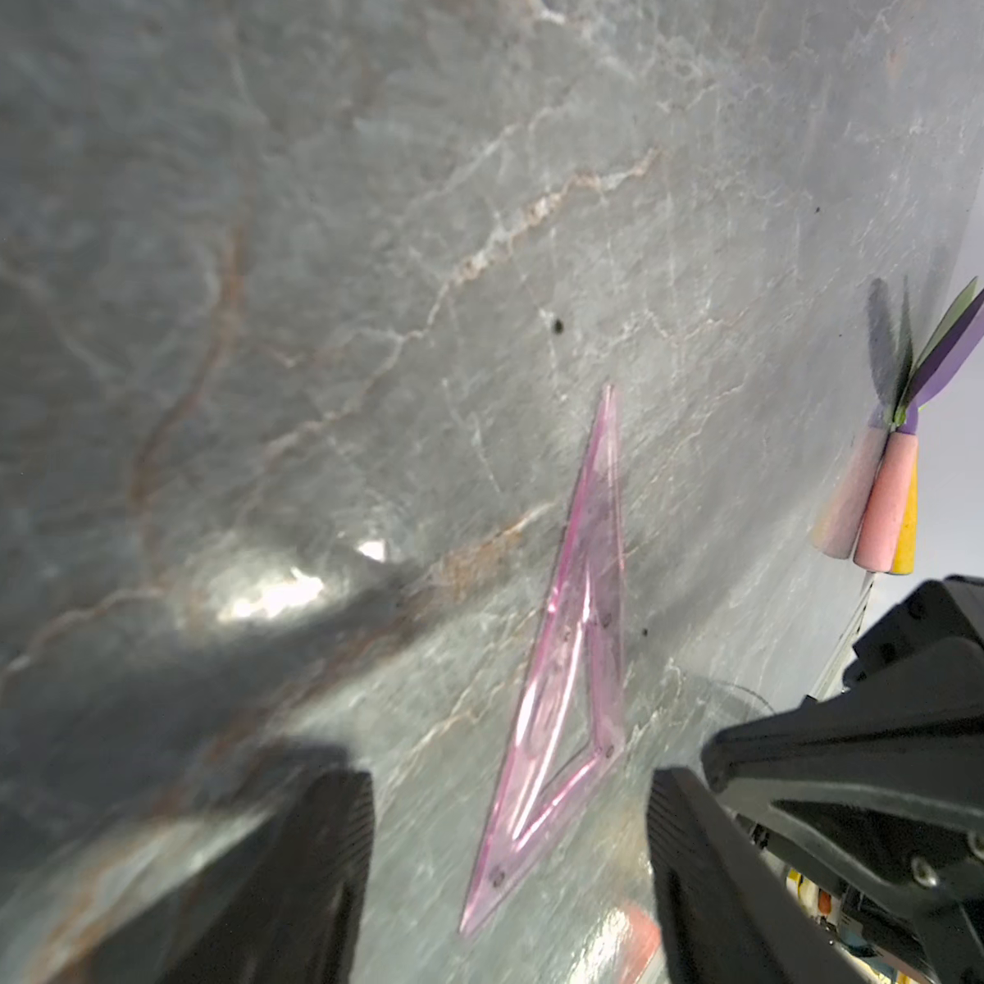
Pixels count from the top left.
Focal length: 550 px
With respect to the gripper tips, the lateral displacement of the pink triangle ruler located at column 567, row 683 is 0.7 in to the right.
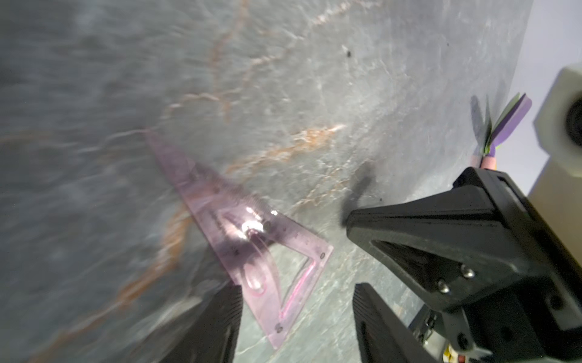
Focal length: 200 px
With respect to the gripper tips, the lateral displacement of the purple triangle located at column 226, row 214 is 1.1 in to the left.
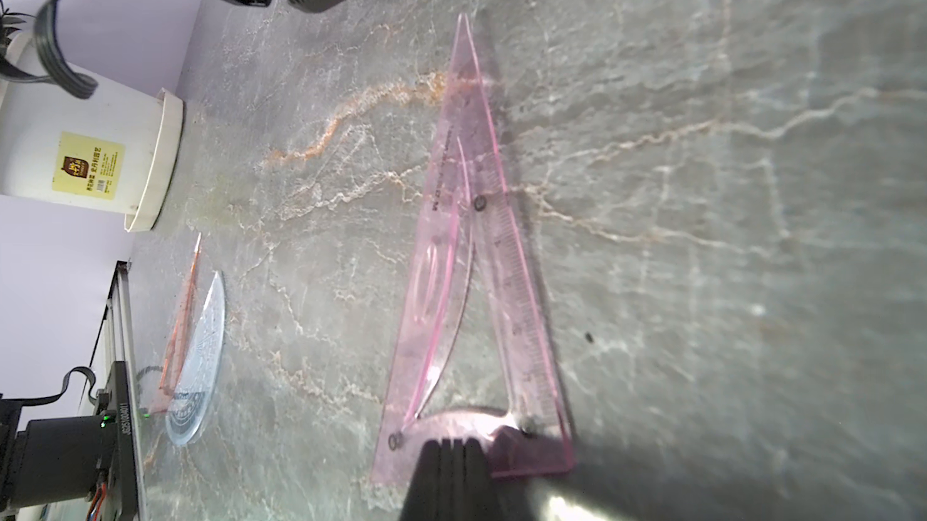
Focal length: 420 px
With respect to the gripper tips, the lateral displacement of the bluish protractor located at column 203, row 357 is 6.0 in to the left.
